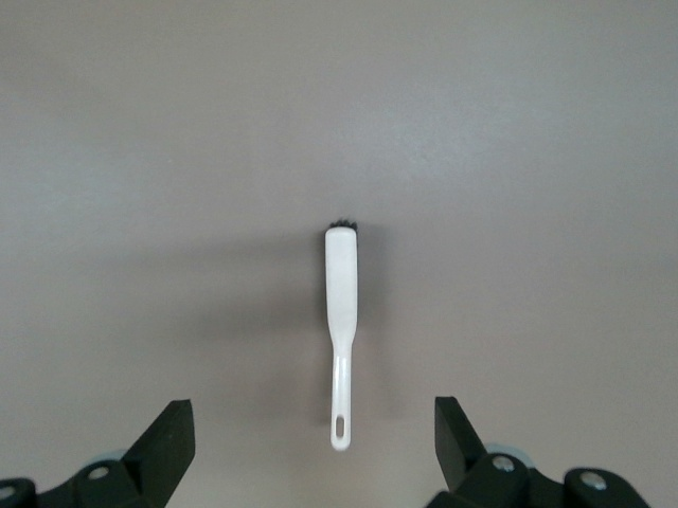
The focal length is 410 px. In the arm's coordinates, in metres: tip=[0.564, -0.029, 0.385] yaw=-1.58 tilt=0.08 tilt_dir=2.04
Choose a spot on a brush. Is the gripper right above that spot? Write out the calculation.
Brush: at (341, 327)
Spot straight below the gripper: (351, 259)
Gap right in the picture ~ -0.013 m
Gap up in the picture ~ -0.091 m
Picture right, in the arm's axes = (cos(yaw), sin(yaw)) = (cos(-1.58), sin(-1.58)) = (-0.009, -1.000)
Picture up, in the arm's axes = (-sin(yaw), cos(yaw)) = (1.000, -0.009)
Move = gap right * picture right + gap up * picture up = -0.013 * (-0.009, -1.000) + (-0.091) * (1.000, -0.009) = (-0.091, 0.014) m
Target = tip + move = (0.564, -0.029) + (-0.091, 0.014) = (0.473, -0.015) m
Length of the move = sqrt((-0.091)**2 + 0.014**2) = 0.092 m
Lined up (within 0.02 m)? 0.092 >= 0.02, so no
